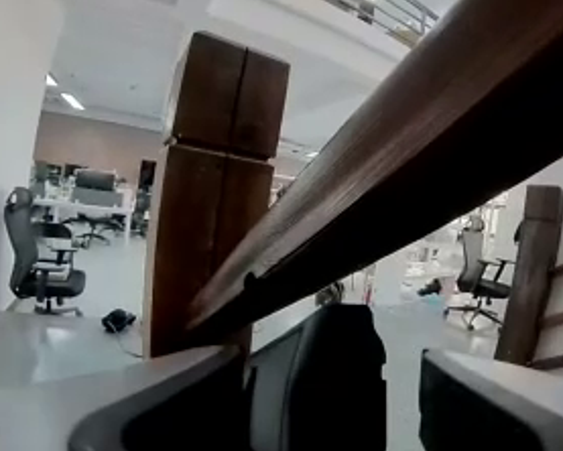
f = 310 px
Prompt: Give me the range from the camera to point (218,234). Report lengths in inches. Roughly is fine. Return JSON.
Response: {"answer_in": 16}

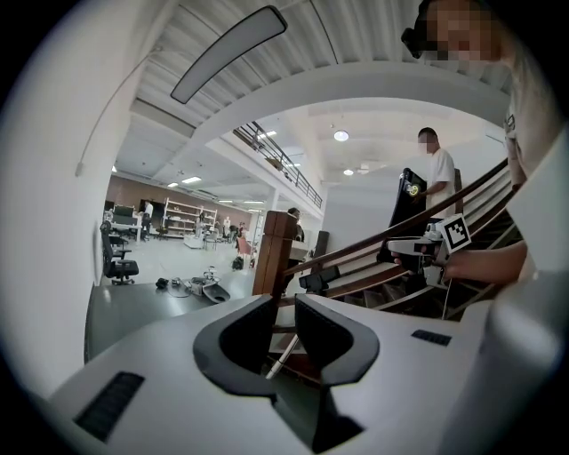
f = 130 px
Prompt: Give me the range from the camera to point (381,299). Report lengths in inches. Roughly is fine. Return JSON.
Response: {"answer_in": 50}

